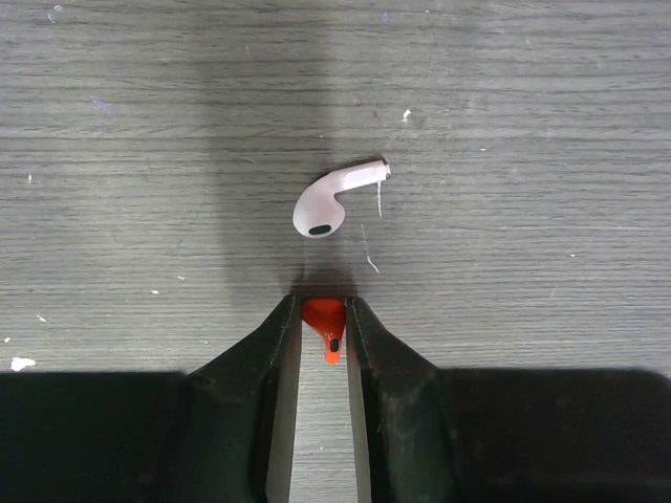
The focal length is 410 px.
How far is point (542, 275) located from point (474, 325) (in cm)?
3.2

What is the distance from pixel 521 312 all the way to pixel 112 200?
151 mm

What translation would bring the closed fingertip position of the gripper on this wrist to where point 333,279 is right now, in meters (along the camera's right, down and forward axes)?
(0.004, -0.010, -0.003)

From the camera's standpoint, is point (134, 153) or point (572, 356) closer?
point (134, 153)

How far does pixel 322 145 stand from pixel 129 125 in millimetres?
55

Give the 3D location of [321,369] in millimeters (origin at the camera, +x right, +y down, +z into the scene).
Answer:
(-4, 47, 170)

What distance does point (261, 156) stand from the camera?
4.81 inches

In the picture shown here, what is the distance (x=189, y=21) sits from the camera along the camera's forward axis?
10.3cm

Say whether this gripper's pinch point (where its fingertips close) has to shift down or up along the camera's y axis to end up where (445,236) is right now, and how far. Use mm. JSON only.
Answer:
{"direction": "up", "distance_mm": 25}

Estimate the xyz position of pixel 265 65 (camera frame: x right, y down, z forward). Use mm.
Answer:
(-17, -51, 109)

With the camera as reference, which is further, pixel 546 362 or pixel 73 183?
pixel 546 362

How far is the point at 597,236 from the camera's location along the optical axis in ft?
0.469

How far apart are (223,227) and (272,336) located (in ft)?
0.155

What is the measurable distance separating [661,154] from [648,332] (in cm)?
8.1

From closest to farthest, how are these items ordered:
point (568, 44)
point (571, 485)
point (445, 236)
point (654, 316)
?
point (571, 485) < point (568, 44) < point (445, 236) < point (654, 316)

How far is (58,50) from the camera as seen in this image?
0.345ft

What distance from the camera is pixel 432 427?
1.30 inches

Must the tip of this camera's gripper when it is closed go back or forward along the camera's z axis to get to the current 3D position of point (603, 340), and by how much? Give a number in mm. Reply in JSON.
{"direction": "forward", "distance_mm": 21}

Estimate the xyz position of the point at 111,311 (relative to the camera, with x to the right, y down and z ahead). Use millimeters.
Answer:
(-80, 20, 149)

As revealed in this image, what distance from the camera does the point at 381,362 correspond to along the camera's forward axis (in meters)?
0.085

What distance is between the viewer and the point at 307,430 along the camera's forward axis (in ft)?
0.625

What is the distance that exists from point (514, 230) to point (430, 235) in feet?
0.095

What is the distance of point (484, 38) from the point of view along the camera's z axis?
4.27 inches

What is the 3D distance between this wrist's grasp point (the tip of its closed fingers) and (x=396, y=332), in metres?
0.033

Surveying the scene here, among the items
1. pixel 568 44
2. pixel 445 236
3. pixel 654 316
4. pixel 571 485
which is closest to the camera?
pixel 571 485

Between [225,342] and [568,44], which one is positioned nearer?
[568,44]

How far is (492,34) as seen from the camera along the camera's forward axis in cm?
10.8
